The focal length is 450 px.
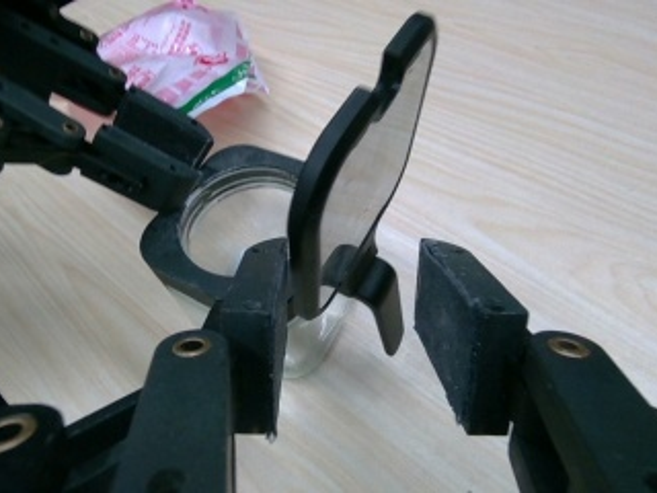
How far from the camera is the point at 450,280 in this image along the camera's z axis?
86 millimetres

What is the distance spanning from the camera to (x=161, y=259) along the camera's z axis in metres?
0.164

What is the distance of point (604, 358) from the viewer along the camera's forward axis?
67 mm

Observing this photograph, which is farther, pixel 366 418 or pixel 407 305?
pixel 407 305

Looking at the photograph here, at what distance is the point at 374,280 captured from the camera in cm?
17.4

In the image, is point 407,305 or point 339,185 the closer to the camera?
point 339,185

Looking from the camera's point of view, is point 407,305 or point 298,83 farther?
point 298,83

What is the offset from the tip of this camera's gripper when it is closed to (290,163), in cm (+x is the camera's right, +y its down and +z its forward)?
(-2.2, -4.2, 7.6)

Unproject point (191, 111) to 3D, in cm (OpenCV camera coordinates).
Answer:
(-8.4, -8.3, 27.1)

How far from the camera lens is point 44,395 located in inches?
9.05

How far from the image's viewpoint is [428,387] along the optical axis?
0.218 metres

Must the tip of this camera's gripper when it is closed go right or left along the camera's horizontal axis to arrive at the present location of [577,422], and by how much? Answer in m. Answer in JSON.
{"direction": "right", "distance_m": 0.025}

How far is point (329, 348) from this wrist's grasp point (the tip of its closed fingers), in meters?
0.129

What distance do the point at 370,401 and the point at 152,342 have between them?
4.80 inches

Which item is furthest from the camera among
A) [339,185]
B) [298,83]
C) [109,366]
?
[298,83]

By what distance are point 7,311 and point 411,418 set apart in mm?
241

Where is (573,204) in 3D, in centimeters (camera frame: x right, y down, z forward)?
(14.8, -2.5, 27.3)

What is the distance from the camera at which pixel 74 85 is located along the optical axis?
17.8 cm

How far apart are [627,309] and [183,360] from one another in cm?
24.3

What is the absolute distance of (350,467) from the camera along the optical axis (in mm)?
200

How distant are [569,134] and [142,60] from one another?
1.010 ft

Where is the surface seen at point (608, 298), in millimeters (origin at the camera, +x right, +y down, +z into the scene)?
(146, 27, 236)

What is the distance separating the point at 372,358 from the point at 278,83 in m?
0.244

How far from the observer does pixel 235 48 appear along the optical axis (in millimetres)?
310

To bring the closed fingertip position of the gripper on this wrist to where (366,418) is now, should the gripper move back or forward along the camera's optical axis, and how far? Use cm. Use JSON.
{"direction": "forward", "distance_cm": 9.9}

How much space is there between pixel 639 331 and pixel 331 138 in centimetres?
21.9

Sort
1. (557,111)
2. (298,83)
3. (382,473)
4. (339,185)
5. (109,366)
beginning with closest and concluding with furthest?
(339,185), (382,473), (109,366), (557,111), (298,83)
